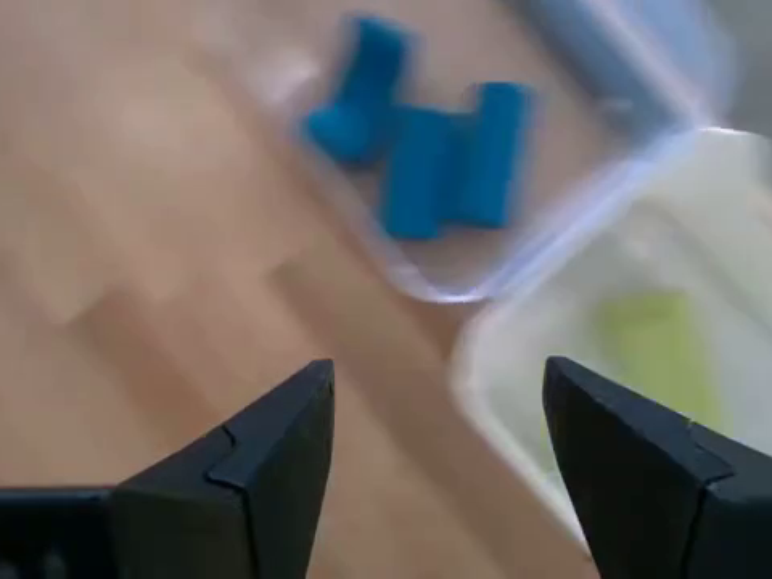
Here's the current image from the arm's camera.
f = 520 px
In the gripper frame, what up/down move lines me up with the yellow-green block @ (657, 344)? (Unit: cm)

6.0 cm down

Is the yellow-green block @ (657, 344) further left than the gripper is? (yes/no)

No

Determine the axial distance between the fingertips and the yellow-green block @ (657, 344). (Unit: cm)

About 13.7 cm

